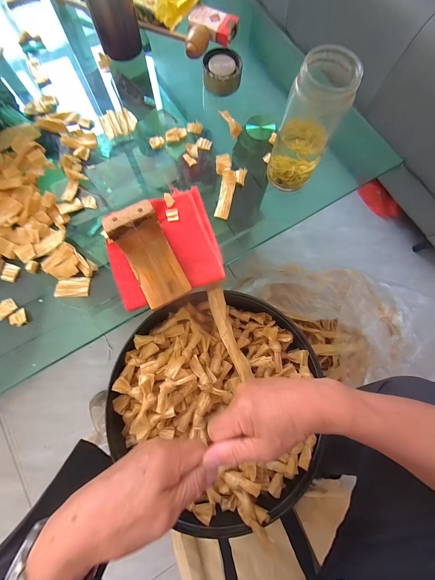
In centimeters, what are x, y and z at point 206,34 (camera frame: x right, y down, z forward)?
(-1.9, -45.7, 42.2)

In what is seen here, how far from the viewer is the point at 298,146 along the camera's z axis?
0.336 m

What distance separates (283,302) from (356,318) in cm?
21.1

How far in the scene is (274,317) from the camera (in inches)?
15.64

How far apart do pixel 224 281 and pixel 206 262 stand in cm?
43.2

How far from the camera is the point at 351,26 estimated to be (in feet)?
2.049

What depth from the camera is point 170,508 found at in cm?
19.9

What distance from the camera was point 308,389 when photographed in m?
0.245

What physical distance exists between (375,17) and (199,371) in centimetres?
91.7

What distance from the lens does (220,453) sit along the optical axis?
0.234 meters

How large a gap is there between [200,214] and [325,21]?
785mm

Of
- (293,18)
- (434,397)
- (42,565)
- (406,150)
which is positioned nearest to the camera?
(42,565)

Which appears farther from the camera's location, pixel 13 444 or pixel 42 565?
pixel 13 444

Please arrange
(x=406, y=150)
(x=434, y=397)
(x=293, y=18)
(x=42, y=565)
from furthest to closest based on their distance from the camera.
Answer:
(x=293, y=18) > (x=406, y=150) > (x=434, y=397) > (x=42, y=565)

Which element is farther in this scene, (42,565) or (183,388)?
(183,388)

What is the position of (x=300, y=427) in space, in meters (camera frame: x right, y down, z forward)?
(0.080, 0.133, 0.228)

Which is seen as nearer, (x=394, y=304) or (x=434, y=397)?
(x=434, y=397)

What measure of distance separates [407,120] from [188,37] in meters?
0.557

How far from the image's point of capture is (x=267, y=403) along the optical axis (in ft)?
0.778

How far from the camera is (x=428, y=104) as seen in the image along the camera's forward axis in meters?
0.544

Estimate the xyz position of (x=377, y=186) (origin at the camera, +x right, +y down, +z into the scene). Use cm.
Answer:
(53.8, -34.6, 79.2)

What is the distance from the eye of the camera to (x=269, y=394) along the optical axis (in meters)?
0.245

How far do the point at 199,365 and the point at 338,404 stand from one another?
18.9 cm
